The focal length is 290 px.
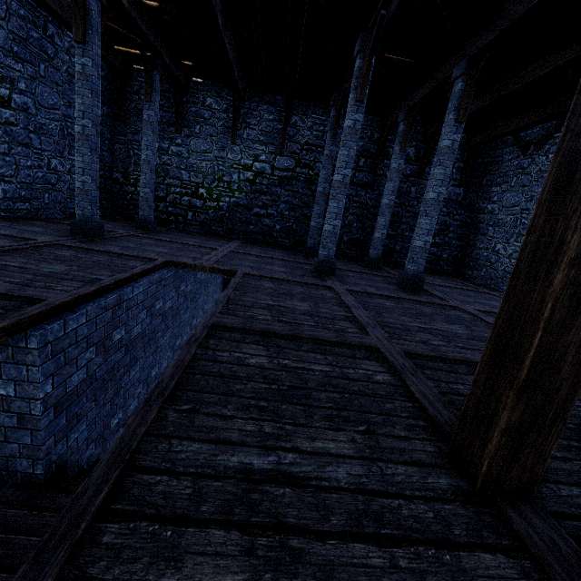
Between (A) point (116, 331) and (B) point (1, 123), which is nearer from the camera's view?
(A) point (116, 331)

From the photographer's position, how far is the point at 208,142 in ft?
39.8

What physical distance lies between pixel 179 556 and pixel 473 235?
592 inches

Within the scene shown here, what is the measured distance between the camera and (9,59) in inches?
289

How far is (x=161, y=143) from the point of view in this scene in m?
12.1

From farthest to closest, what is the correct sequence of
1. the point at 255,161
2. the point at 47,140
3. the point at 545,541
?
the point at 255,161
the point at 47,140
the point at 545,541

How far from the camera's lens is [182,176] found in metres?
12.4

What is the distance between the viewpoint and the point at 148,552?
3.66 ft

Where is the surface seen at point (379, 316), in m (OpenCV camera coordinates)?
(1.49, 0.43, 4.83)

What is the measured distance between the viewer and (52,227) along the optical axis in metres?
7.73

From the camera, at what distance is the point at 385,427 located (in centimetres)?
208

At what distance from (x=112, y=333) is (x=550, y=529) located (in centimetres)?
476

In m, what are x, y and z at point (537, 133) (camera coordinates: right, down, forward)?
(8.87, -5.61, 10.41)

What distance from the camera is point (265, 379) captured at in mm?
2418

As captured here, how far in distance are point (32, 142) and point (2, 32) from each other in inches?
96.5

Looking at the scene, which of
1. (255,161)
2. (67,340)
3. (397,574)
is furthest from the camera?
(255,161)

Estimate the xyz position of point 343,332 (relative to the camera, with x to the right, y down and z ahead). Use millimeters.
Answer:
(676, 537, 3695)

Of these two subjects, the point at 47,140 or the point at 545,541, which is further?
the point at 47,140

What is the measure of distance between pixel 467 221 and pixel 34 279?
14756 mm

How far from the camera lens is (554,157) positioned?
1450mm

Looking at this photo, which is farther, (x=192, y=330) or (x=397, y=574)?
(x=192, y=330)

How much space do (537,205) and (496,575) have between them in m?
1.72

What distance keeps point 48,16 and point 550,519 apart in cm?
1394
